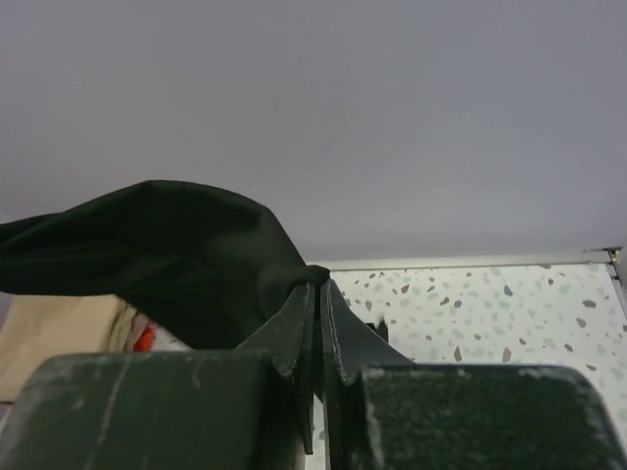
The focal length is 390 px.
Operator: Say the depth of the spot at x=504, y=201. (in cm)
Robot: 60.9 centimeters.
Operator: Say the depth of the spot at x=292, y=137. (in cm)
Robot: 54.3 centimeters.
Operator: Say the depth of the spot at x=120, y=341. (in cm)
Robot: 65.8 centimeters.
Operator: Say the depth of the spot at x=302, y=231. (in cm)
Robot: 72.3 centimeters.
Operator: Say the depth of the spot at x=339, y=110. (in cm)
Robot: 50.1 centimeters.
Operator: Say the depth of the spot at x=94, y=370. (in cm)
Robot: 3.3 centimeters.
